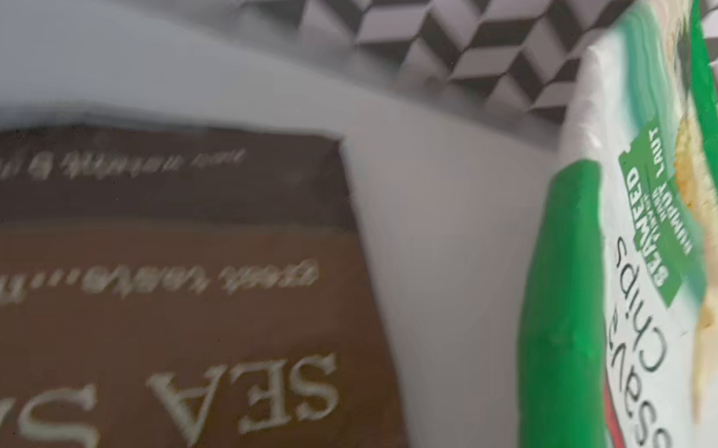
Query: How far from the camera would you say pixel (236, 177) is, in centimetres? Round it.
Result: 23
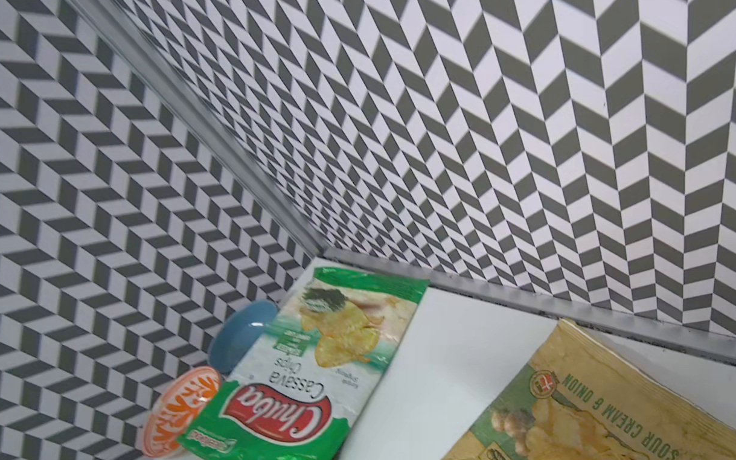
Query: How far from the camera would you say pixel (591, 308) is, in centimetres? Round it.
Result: 39
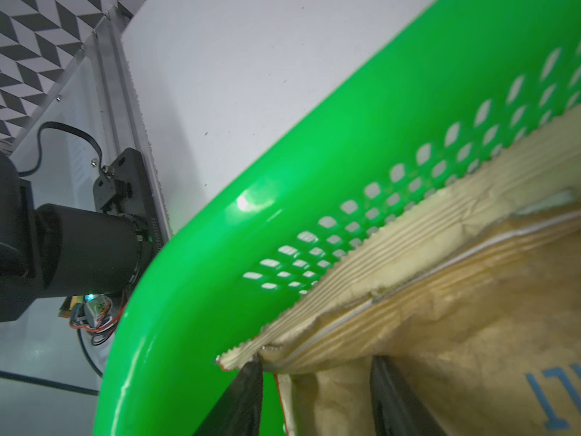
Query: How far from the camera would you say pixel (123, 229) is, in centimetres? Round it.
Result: 20
